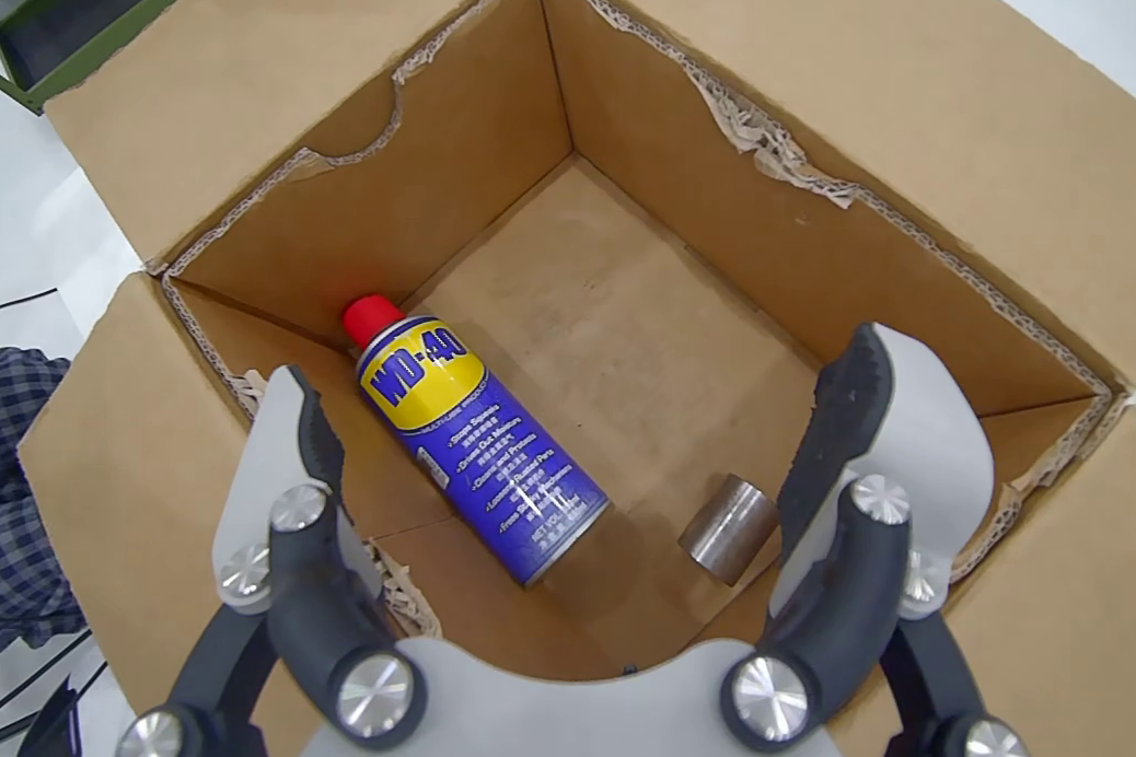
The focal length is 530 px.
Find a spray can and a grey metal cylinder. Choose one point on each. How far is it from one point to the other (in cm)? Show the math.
Spray can: pixel (486, 452), depth ≈ 27.2 cm
Grey metal cylinder: pixel (725, 536), depth ≈ 27.9 cm
Difference in the image plane ≈ 13.5 cm
Depth difference = 27.9 - 27.2 = 0.7 cm
Straight-line distance = √(difference in the image plane² + depth difference²) = √(13.5² + 0.7²) = 13.5 cm
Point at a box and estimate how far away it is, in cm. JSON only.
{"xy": [695, 135], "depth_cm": 24.7}
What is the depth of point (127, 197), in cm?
22.8
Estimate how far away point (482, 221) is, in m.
0.360
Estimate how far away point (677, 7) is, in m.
0.220
